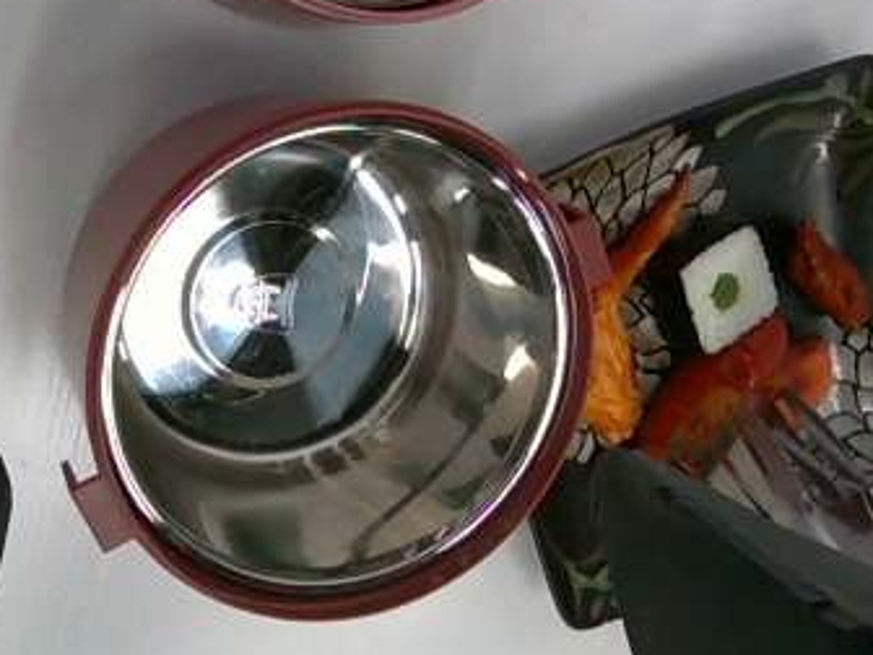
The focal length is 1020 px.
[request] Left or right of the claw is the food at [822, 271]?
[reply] right
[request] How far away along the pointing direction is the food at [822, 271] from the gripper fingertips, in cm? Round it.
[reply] approximately 20 cm
